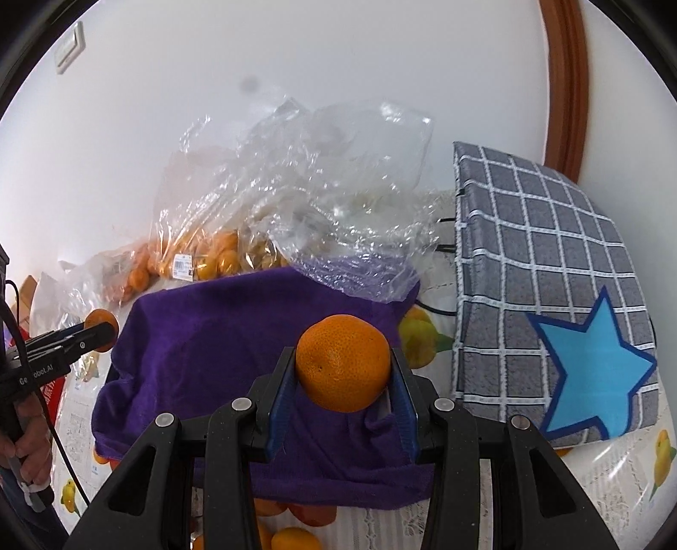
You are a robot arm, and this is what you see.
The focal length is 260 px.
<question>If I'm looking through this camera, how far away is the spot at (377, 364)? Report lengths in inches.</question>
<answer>3.9 inches.</answer>
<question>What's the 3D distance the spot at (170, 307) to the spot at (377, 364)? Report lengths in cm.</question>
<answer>Approximately 30.0 centimeters.</answer>
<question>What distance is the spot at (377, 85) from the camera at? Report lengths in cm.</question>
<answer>Depth: 29.3 centimeters.</answer>
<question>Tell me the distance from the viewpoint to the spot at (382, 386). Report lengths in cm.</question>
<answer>Around 9.7 centimeters.</answer>
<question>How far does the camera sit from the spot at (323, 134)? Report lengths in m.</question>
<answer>The camera is 0.281 meters from the spot at (323, 134).</answer>
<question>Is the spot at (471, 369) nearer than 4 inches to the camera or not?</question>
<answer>Nope</answer>
